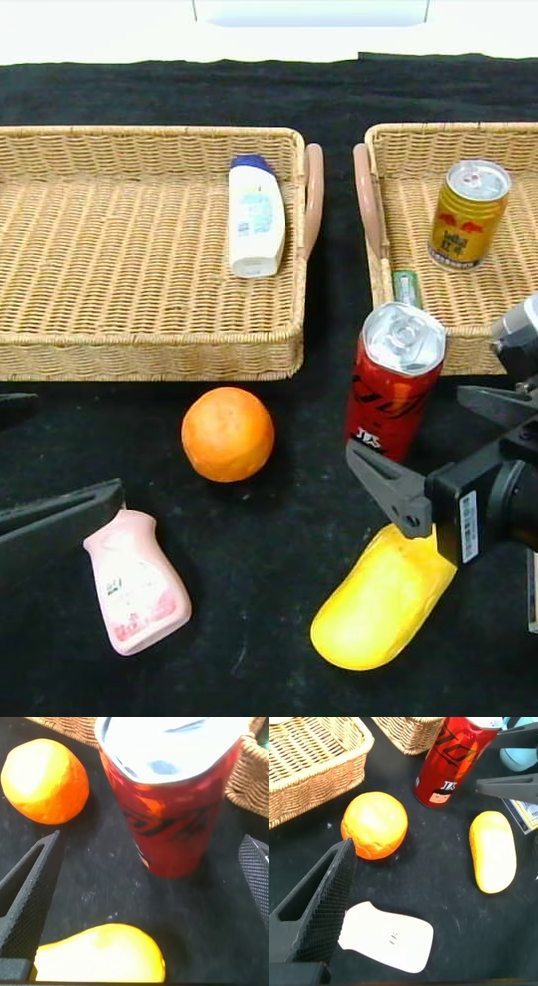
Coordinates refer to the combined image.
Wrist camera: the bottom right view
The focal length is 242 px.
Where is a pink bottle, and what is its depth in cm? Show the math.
Position in the image: (389, 936)
Edges: (378, 961), (394, 913)
Size in the image = sqrt((394 - 378)^2 + (961 - 913)^2) = 51 px
Real size ≈ 4.9 cm
Distance from the camera = focal length * real size / size in the image = 242 * 4.9 / 51 = 23.3 cm
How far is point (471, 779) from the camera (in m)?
0.415
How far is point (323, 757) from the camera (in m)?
0.321
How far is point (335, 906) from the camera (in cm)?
9.6
